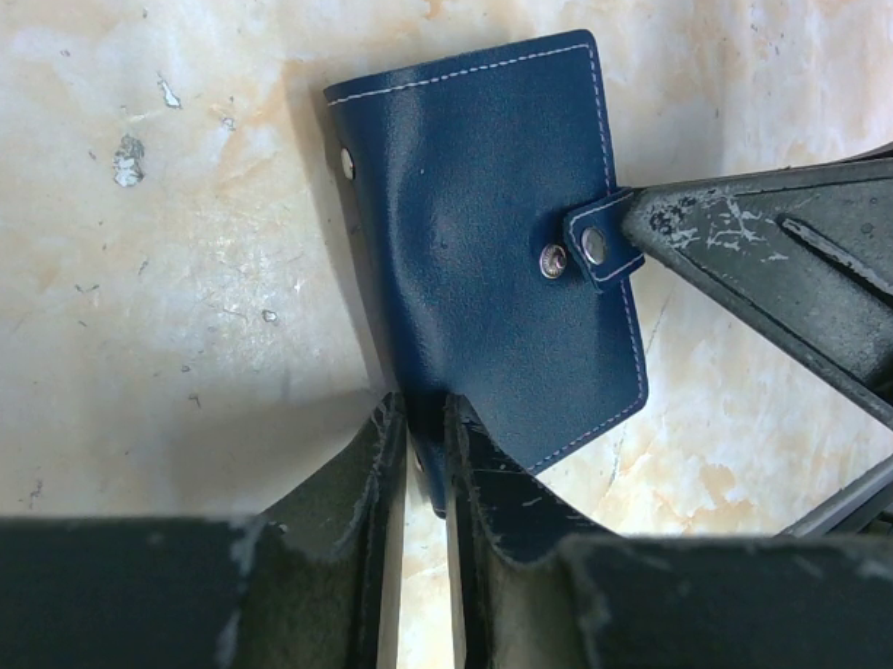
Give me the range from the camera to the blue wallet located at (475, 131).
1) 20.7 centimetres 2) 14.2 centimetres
2)
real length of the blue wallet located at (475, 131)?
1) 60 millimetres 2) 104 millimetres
2)
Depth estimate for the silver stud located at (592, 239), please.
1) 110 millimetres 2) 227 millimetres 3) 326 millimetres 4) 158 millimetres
4)
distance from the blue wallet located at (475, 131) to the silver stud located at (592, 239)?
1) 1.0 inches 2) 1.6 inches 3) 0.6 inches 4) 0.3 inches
2)
